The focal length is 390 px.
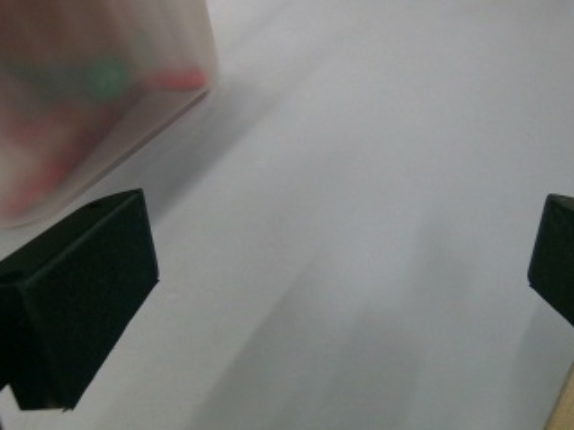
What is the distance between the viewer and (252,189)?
17.0 cm

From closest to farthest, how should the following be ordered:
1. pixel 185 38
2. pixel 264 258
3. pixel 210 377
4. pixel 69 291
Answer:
1. pixel 69 291
2. pixel 210 377
3. pixel 264 258
4. pixel 185 38

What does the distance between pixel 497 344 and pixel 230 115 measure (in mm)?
154

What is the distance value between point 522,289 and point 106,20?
176mm

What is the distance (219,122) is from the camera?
196 mm

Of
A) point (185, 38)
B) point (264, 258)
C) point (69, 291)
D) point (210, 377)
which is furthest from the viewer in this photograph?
point (185, 38)

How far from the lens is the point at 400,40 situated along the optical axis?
0.697 ft

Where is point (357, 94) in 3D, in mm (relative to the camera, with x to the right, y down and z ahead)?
(36, -61, 194)

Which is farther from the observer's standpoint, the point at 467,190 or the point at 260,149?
the point at 260,149

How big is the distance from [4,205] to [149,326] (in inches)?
3.08

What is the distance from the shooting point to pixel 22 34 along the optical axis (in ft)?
0.421

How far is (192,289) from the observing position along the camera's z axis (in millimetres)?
149

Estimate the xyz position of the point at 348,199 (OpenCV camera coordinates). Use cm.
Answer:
(2.6, -0.6, 16.0)

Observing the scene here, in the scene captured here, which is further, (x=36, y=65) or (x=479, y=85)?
(x=479, y=85)

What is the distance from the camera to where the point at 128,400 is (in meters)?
0.131

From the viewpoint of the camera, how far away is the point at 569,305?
0.252ft

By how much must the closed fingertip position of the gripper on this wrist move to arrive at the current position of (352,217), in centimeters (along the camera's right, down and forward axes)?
(0.8, -0.1, 4.5)

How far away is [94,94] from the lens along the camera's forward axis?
0.158 m

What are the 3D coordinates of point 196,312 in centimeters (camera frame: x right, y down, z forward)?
(-3.2, 3.5, 14.4)

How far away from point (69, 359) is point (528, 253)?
0.142 meters

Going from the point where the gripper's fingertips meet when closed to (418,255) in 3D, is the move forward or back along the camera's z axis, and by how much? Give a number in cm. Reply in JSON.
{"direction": "forward", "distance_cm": 3.1}

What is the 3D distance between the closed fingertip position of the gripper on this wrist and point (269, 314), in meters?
0.050

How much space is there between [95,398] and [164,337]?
1.09 inches

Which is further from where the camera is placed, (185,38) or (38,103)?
(185,38)

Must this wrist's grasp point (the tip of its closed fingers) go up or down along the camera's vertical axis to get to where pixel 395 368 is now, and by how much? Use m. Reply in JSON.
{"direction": "down", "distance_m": 0.047}

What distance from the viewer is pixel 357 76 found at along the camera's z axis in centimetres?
20.1

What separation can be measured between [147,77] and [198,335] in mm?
110
